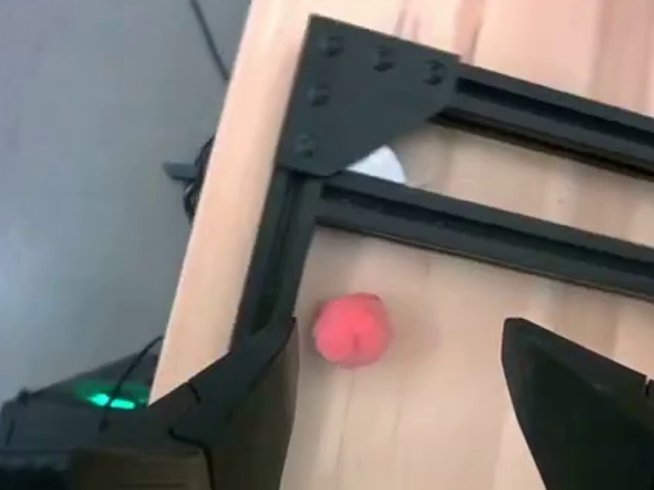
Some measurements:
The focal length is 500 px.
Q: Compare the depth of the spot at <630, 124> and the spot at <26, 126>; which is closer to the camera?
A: It's the spot at <630, 124>.
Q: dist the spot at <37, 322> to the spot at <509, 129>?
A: I get 42.3 inches.
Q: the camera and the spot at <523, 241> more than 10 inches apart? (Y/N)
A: N.
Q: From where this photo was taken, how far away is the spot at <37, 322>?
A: Maybe 40.7 inches.
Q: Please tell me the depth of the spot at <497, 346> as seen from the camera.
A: Around 8.3 inches.
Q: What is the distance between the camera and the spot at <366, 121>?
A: Close to 7.6 inches.
